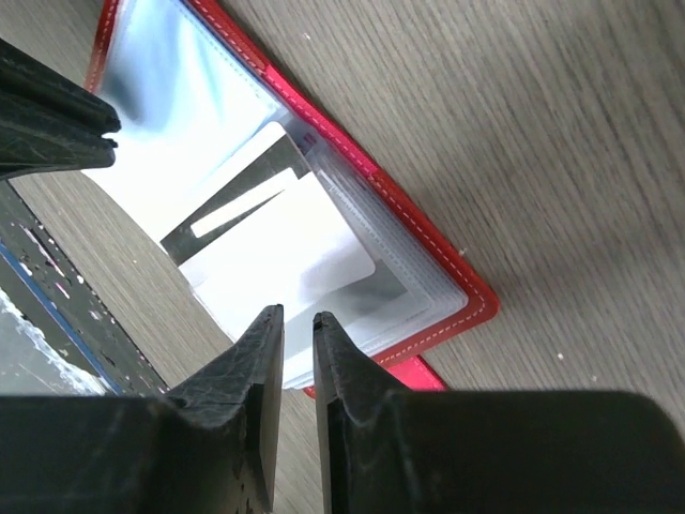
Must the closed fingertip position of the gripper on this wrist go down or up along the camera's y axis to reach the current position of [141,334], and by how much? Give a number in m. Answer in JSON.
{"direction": "down", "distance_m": 0.026}

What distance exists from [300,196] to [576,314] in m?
0.09

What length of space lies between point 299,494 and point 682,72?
0.887 feet

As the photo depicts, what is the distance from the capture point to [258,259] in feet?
0.53

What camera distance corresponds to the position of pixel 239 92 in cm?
13.7

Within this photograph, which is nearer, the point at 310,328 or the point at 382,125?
the point at 382,125

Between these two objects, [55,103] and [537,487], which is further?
[55,103]

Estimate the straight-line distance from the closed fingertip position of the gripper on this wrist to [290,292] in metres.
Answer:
0.02

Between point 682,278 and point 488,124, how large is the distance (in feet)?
0.20

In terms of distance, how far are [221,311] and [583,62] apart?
0.14 m

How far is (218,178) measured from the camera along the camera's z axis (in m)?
0.15

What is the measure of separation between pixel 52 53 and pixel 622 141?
0.20 m

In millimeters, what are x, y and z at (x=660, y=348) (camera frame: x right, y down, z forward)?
(87, 25, 133)

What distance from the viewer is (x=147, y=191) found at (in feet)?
0.60

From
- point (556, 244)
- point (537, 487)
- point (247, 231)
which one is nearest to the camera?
point (537, 487)

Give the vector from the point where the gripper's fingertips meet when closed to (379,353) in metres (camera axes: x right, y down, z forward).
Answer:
(0.028, 0.015, 0.021)

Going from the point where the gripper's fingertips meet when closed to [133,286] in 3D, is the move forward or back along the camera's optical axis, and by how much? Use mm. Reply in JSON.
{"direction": "forward", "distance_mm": 90}

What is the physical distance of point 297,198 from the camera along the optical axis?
0.459 feet

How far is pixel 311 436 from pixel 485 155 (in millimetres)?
170

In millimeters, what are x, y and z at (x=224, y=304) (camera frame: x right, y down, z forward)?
(-48, 19, 183)

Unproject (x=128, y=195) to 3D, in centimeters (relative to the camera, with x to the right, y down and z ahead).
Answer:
(-9.0, -2.6, 18.8)

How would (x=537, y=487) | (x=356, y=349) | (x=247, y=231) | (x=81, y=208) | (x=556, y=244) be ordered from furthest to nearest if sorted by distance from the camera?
1. (x=81, y=208)
2. (x=247, y=231)
3. (x=556, y=244)
4. (x=356, y=349)
5. (x=537, y=487)

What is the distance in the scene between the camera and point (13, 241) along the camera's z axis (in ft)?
0.90

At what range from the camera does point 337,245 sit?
142 mm

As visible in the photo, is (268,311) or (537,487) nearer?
(537,487)

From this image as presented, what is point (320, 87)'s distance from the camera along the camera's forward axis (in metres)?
0.14

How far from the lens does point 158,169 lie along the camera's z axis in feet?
0.56
